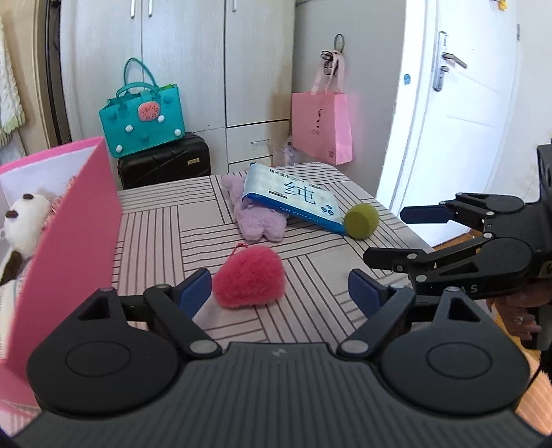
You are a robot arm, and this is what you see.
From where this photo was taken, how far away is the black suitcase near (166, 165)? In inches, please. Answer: Approximately 33.5 in.
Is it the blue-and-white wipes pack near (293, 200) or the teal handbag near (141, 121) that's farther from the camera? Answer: My answer is the teal handbag.
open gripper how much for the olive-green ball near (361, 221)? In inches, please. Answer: The olive-green ball near (361, 221): about 1.7 in.
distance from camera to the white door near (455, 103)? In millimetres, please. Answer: It's 742 mm away.
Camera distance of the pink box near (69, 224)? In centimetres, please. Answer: It's about 13.9 cm away.
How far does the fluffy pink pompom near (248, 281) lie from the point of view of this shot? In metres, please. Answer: Close to 0.198 m.
